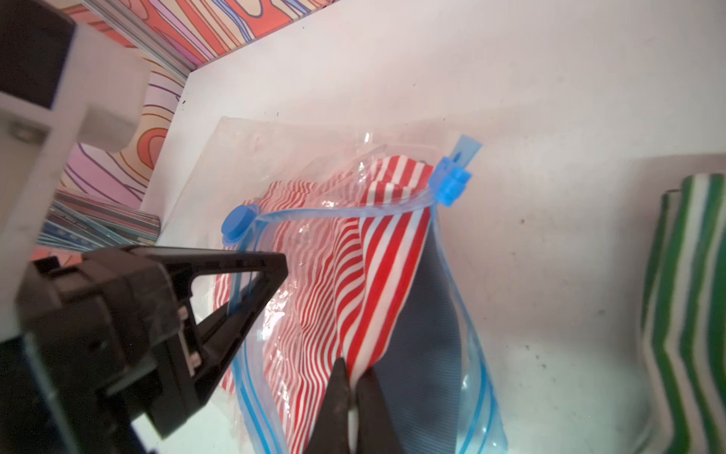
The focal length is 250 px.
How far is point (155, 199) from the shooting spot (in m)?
0.47

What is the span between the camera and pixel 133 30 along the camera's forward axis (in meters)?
0.51

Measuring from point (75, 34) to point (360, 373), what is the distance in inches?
5.60

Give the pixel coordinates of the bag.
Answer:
[299,141]

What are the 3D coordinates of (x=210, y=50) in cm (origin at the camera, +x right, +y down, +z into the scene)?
(-29.9, -34.7, 53.6)

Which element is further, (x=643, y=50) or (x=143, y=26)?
(x=143, y=26)

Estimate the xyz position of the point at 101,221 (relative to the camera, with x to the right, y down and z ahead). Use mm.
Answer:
(-371, -7, 377)

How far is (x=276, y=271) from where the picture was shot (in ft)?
0.53

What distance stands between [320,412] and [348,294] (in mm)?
61

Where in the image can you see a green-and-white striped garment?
[691, 314]

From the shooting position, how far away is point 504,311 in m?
0.17

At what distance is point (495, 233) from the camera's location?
18.3 cm

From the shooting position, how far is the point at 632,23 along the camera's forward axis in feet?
0.60

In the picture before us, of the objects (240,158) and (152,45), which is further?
(152,45)

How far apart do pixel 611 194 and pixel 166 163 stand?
0.62 metres

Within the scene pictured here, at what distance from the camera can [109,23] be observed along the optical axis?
479 millimetres

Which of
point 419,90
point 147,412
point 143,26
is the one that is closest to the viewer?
point 147,412

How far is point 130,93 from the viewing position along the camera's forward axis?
0.10 m

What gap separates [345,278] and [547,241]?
0.446ft
